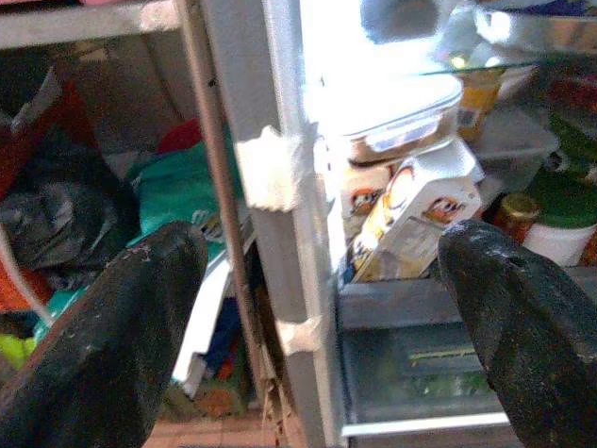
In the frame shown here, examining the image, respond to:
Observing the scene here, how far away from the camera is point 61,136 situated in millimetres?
493

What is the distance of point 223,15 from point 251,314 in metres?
0.489

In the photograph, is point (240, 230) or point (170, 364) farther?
point (240, 230)

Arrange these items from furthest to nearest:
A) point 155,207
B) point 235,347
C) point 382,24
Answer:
point 235,347 → point 155,207 → point 382,24

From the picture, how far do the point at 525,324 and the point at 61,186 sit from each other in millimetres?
510

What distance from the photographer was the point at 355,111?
352 millimetres

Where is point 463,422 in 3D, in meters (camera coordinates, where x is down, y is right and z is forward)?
(0.226, 0.188, 0.432)

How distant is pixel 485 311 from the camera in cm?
7.8

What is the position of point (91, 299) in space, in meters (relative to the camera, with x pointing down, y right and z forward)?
(0.013, -0.034, 0.063)

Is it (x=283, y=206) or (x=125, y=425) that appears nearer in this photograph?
(x=125, y=425)

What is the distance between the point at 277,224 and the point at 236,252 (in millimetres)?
276

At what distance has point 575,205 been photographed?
419 millimetres

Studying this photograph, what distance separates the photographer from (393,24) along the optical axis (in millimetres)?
308

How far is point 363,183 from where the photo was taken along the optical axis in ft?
1.492

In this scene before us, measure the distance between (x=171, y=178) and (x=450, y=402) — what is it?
0.475 m

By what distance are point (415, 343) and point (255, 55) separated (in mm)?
452

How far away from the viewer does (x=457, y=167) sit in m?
0.365

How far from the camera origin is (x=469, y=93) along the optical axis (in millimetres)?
403

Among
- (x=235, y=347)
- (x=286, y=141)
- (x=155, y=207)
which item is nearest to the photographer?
(x=286, y=141)

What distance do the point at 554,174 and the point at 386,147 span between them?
0.717ft

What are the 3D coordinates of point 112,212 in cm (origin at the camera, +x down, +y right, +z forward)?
(-1.5, -24.0, 49.4)

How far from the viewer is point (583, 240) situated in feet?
1.393

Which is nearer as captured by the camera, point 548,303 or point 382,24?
point 548,303
